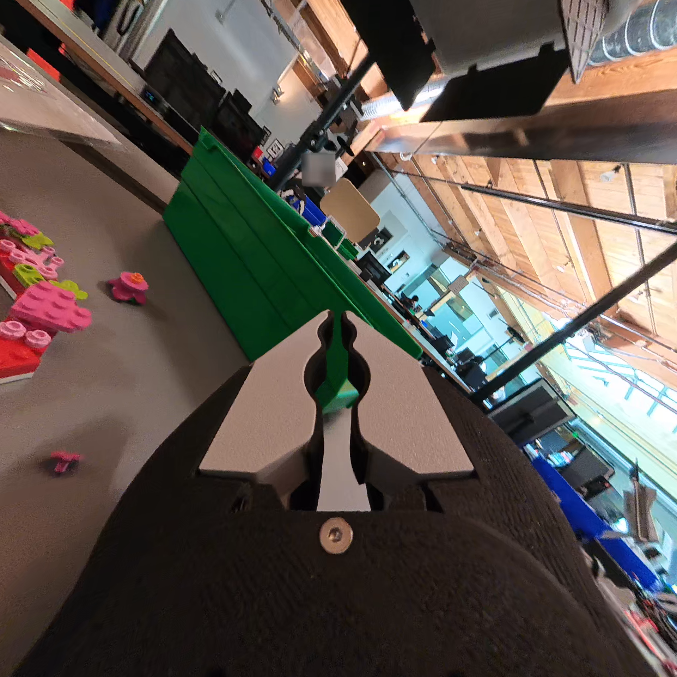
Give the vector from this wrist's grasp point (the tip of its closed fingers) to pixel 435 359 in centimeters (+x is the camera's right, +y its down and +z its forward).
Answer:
(81.5, 18.9, 221.9)

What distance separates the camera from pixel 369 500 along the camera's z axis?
23.4 centimetres

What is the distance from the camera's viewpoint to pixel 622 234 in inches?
148.04

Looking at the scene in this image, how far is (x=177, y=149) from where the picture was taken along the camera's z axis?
135.0 cm

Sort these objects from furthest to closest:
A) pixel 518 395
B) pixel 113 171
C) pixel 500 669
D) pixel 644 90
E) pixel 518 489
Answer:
pixel 644 90
pixel 518 395
pixel 113 171
pixel 518 489
pixel 500 669

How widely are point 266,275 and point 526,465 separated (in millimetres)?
215

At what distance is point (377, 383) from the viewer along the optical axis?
89 millimetres

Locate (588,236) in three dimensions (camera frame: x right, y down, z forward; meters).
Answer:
(3.606, -1.466, 4.095)

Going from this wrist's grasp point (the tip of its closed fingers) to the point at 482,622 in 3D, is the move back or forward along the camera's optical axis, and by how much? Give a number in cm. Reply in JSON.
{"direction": "back", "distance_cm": 11.3}

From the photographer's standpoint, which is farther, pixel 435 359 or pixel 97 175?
pixel 435 359

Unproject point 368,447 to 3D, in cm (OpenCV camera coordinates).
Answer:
(0.7, 2.7, 7.0)

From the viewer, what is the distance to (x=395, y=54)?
426 mm

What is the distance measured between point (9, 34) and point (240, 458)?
221.7 cm

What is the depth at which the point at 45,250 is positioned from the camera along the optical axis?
0.150 meters

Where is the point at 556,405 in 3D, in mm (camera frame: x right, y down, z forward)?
(980, 302, 1276)

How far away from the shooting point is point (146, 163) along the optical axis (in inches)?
16.00

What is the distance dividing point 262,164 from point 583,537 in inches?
168.09

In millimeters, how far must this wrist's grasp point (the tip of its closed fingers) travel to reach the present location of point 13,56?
514

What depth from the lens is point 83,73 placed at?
115.5 centimetres

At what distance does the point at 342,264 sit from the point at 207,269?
8.27 inches

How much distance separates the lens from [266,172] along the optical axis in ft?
11.515

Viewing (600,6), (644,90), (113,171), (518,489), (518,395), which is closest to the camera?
(518,489)

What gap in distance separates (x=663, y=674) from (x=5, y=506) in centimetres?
116.6

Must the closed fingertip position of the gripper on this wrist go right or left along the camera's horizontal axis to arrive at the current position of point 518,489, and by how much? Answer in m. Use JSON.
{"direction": "right", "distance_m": 0.039}

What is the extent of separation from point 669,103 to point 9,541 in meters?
2.999

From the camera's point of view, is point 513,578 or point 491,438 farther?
point 491,438

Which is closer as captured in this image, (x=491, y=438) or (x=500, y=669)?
(x=500, y=669)
